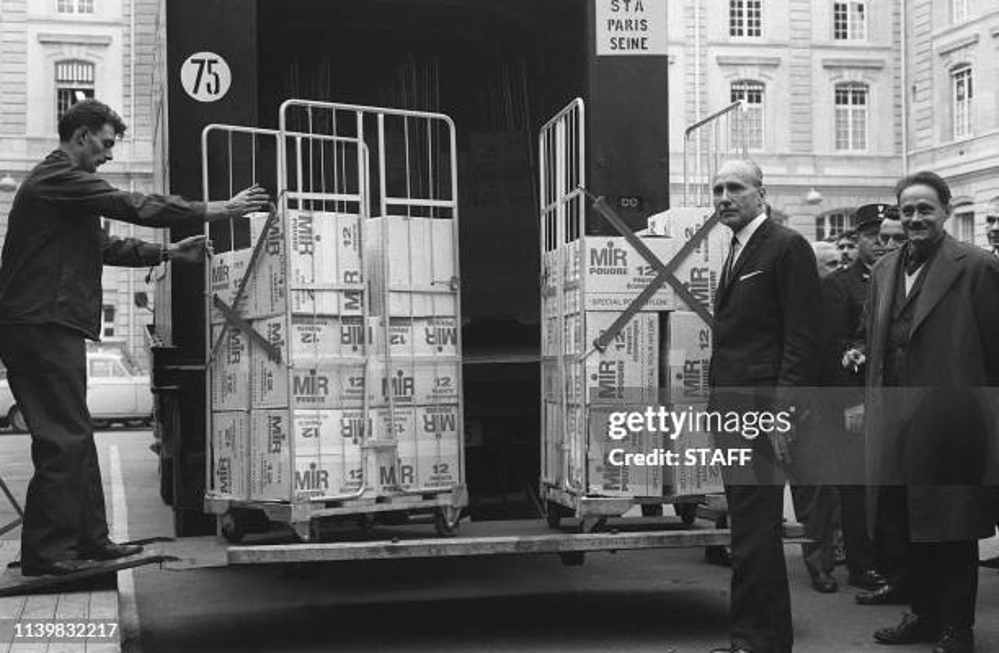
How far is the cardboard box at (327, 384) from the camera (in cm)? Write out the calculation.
Edge pixels: (290, 386), (364, 386)
Actual size ~ 32.9 cm
Size in the image = 364 - 290 = 74 px
Focal length ~ 1570 px
Depth = focal length * actual size / size in the image = 1570 * 32.9 / 74 = 698.0 cm
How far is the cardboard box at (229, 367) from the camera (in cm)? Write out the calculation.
Edge pixels: (231, 327), (229, 410)
Actual size ~ 39.1 cm
Size in the image = sqrt((231 - 229)**2 + (410 - 327)**2) = 83 px
Depth = focal length * actual size / size in the image = 1570 * 39.1 / 83 = 739.6 cm
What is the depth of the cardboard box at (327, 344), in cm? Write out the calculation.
Edge pixels: (289, 341), (366, 341)
Actual size ~ 34.3 cm
Size in the image = 366 - 289 = 77 px
Depth = focal length * actual size / size in the image = 1570 * 34.3 / 77 = 699.4 cm
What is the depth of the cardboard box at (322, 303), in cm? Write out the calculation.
Edge pixels: (290, 302), (363, 302)
Actual size ~ 32.4 cm
Size in the image = 363 - 290 = 73 px
Depth = focal length * actual size / size in the image = 1570 * 32.4 / 73 = 696.8 cm
